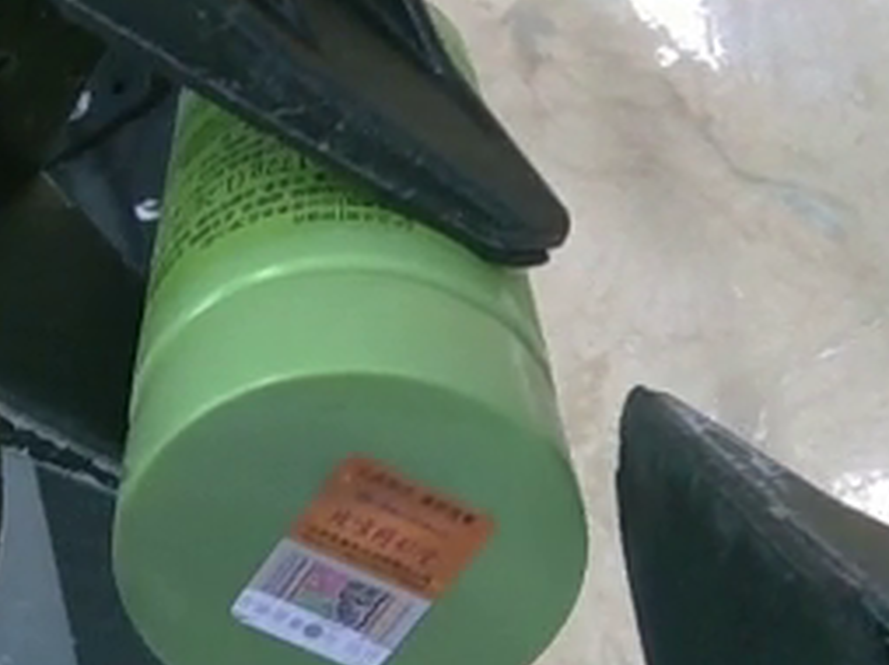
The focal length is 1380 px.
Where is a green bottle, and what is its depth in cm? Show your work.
Location: (348, 533)
Endpoints: (135, 394), (567, 465)
Size in pixels = √((567 − 135)² + (465 − 394)²) = 438 px
True size ≈ 4.5 cm
Distance = focal length × true size ÷ size in pixels = 1380 × 4.5 ÷ 438 = 14.2 cm
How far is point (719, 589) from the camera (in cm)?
11.5
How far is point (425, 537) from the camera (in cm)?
13.9
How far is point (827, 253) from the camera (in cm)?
33.2
